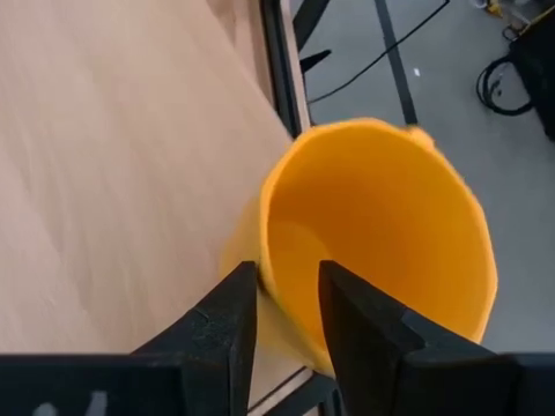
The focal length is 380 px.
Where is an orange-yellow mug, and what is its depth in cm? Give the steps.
Location: (365, 203)
Edge pixels: (221, 274), (482, 214)
Size in the image = √((482 - 221)² + (274 - 214)²) = 268 px
Physical size ≈ 12.3 cm
Depth = focal length · physical size / size in the image = 380 · 12.3 / 268 = 17.4 cm
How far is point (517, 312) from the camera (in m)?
1.427
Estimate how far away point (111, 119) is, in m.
0.211
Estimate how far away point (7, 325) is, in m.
0.168
